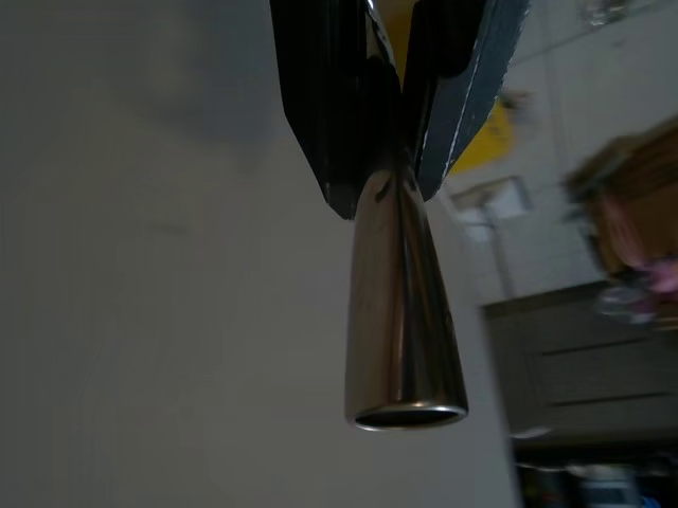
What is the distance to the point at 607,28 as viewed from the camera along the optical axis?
3.023 feet

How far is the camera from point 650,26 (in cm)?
92.3
